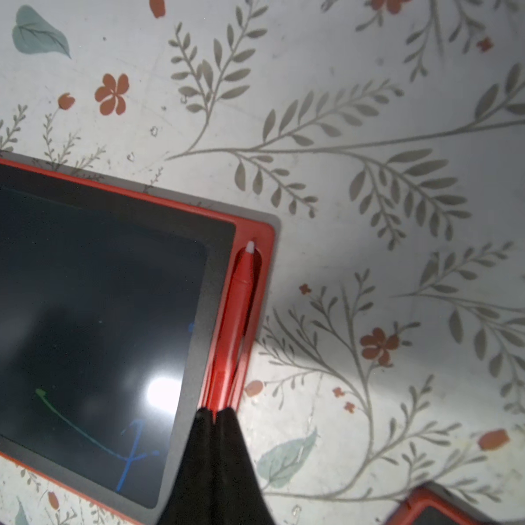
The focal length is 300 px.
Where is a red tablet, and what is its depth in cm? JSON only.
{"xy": [44, 285], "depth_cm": 14.0}
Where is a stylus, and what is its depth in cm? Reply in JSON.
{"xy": [239, 296], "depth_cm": 11.4}
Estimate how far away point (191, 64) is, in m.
0.116
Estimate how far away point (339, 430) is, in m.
0.116
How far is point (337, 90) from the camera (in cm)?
10.4
